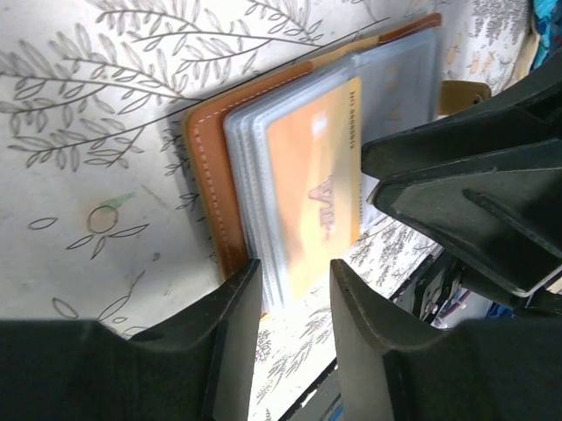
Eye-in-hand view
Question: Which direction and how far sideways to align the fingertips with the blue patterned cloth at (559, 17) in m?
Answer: right by 0.239 metres

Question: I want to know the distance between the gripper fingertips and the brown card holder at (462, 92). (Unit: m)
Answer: 0.144 metres

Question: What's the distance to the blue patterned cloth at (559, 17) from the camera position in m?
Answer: 0.344 metres

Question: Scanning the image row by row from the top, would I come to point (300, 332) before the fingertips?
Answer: no

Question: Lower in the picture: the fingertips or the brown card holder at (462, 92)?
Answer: the fingertips

